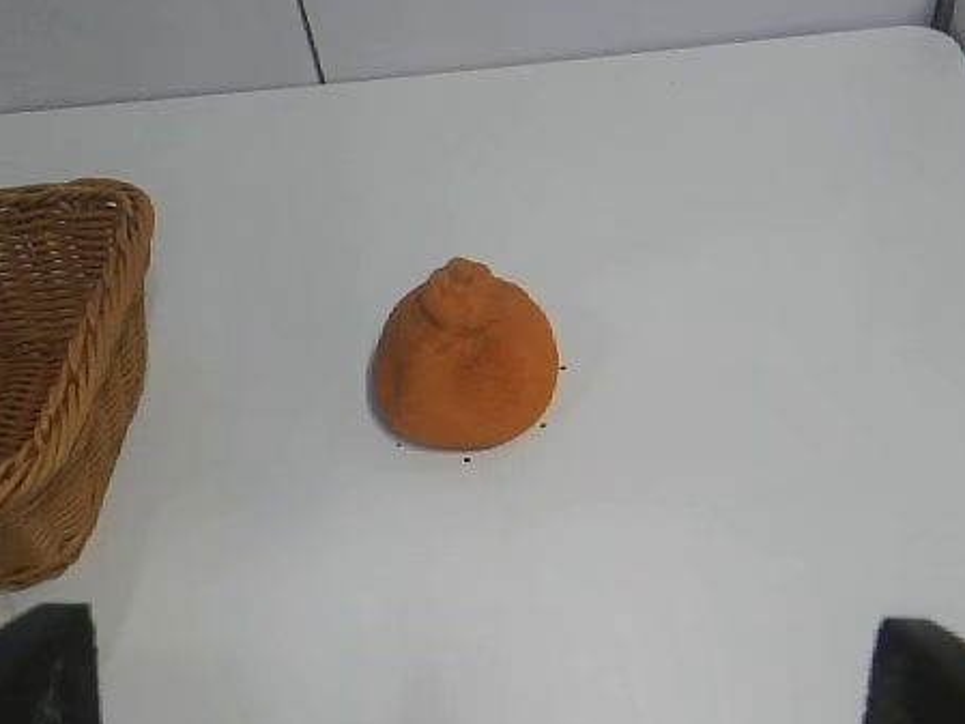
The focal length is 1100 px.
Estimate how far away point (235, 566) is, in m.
0.447
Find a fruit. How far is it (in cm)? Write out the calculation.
Position in the image: (467, 362)
Opposite edges: (430, 447), (506, 279)
Span in pixels = sqrt((506 - 430)**2 + (447 - 279)**2) = 184 px
Physical span ~ 8.1 cm
Depth = focal length * physical span / span in pixels = 1100 * 8.1 / 184 = 48.4 cm
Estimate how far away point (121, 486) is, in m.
0.484
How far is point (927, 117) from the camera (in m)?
0.617
